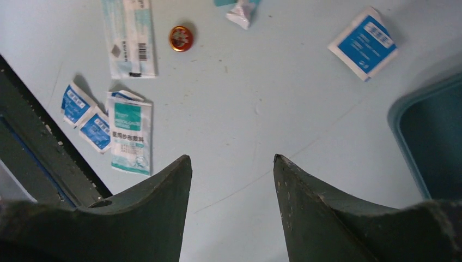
Would moving the white pouch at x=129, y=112 a bit to the left, as the camera sees it, bring it sideways closer to the blue packet at x=363, y=46?
no

If you cut the picture in two and binned the half with the white pouch, which half, right or left, did you bin?
left

The blue packet at x=363, y=46 should sit in the middle of the final image. Trimming is not allowed, only adding canvas: which side, right or left?
right

